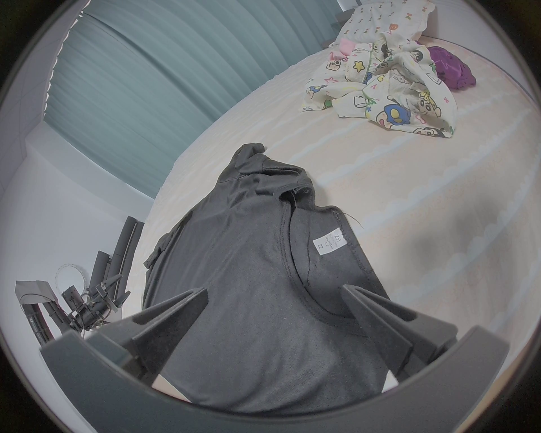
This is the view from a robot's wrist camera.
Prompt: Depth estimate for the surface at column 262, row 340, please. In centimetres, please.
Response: Approx. 12.8 centimetres.

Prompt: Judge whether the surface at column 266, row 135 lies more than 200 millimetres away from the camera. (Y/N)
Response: Y.

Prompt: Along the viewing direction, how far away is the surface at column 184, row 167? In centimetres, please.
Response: Approx. 77.7 centimetres.

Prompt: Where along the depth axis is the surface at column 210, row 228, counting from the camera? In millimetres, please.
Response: Approx. 274 millimetres.

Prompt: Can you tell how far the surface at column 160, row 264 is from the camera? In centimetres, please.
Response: Approx. 34.2 centimetres.

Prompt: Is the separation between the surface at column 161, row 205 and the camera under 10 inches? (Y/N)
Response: N.

